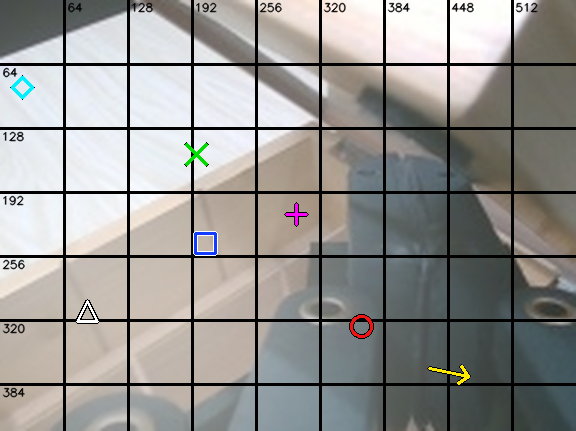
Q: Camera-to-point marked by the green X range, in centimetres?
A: 47.8 cm from the camera.
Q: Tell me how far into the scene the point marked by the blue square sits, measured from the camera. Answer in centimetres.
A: Roughly 34.0 cm.
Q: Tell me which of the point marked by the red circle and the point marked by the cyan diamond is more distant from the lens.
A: The point marked by the cyan diamond.
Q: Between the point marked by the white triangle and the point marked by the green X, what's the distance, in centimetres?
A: It's about 18.6 cm.
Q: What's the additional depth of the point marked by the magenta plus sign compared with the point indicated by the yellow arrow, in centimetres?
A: About 29.1 cm.
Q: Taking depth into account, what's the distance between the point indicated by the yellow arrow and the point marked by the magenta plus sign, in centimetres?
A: It's about 29.3 cm.
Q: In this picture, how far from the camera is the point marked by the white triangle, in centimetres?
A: Looks like 31.8 cm.
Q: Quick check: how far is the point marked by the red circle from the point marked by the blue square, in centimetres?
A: Looks like 27.6 cm.
